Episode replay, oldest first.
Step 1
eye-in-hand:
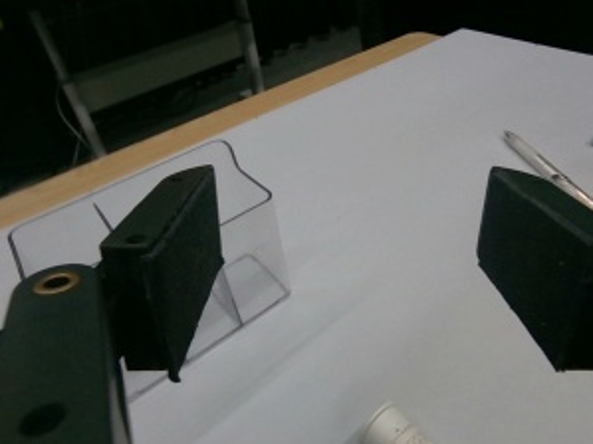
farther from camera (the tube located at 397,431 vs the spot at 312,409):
The spot at 312,409.
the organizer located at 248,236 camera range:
254 mm.
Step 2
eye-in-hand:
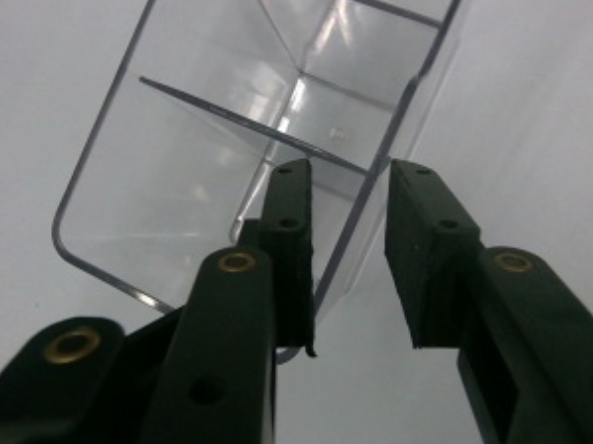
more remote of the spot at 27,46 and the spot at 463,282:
The spot at 27,46.
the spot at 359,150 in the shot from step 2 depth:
188 mm.
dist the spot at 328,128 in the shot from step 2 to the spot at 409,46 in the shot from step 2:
50 mm.
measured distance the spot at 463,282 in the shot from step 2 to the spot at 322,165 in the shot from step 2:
114 mm.
